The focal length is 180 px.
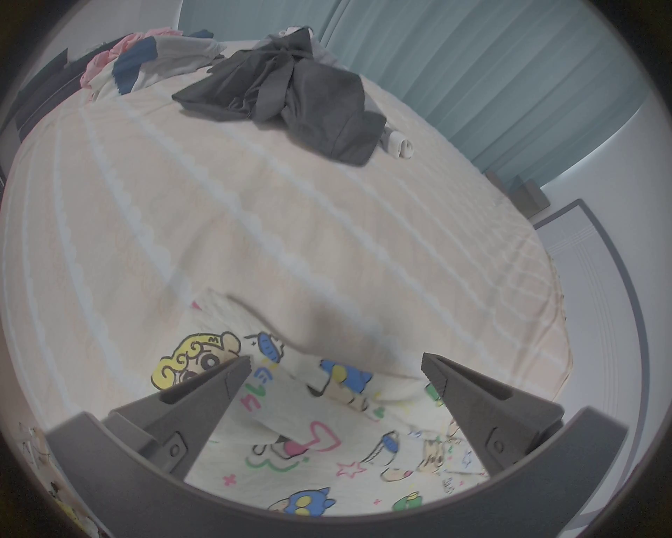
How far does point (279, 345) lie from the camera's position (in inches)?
3.98

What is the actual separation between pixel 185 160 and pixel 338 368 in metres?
0.251

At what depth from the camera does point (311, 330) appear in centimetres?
13.7

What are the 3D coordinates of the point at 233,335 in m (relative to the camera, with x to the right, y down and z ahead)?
(-0.057, 0.037, 0.091)

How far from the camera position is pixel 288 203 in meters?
0.172

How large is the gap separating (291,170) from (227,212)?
0.091m

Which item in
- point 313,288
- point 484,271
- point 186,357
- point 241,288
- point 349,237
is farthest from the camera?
point 484,271

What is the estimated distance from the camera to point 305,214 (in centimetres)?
17.5

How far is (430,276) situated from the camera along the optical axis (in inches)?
8.55

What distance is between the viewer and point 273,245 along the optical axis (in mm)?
150

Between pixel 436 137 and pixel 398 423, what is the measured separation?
935mm

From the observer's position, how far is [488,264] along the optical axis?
0.314 metres

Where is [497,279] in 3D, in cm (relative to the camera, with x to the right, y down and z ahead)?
(34.7, 2.2, 30.7)

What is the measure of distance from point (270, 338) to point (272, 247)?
0.078 meters

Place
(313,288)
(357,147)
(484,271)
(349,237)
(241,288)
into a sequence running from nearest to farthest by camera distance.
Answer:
(241,288), (313,288), (349,237), (357,147), (484,271)

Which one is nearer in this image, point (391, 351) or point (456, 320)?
point (391, 351)

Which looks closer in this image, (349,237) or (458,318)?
(349,237)

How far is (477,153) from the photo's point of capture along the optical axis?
894 millimetres

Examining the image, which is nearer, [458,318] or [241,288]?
[241,288]

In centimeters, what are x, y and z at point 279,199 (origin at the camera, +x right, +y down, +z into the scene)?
(-5.6, -6.9, 16.9)

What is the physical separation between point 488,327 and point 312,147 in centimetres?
38.3

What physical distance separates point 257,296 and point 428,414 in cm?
18.8

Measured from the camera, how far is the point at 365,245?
190 millimetres
